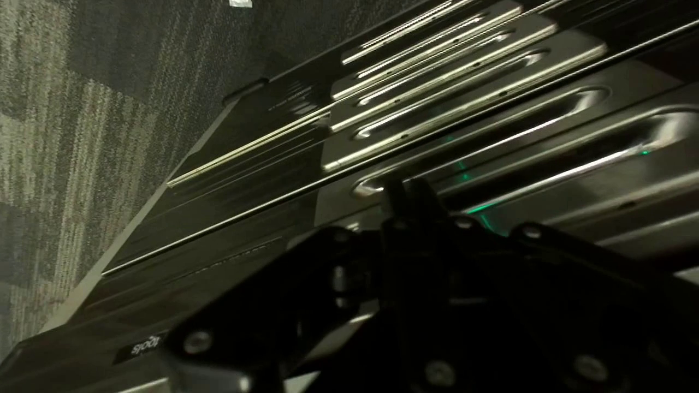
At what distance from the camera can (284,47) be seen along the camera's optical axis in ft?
2.543

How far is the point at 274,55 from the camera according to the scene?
784mm

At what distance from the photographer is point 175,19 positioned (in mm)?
764

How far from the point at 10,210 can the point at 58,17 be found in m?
0.542

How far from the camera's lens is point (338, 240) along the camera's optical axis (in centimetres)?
11.7

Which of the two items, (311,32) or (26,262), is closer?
(311,32)

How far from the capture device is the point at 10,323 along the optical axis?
1.229 m

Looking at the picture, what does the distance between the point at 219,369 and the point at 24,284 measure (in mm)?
1419

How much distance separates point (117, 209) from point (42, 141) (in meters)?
0.215

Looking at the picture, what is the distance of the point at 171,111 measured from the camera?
2.808 ft

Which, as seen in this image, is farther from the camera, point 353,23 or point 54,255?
point 54,255

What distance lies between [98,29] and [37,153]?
35.6 cm

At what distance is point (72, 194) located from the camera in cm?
98.1

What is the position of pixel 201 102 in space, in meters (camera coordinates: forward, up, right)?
(0.842, 0.200, -0.319)

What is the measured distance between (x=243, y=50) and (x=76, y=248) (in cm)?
72.5

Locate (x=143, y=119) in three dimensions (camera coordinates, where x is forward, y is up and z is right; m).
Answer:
(0.871, 0.172, -0.456)

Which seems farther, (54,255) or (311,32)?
(54,255)

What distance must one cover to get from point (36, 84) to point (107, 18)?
0.238 m

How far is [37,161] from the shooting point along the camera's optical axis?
94.2 cm

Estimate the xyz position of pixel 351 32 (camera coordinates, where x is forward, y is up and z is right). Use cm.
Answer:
(75.2, 31.1, -0.2)

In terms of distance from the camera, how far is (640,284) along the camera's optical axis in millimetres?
93
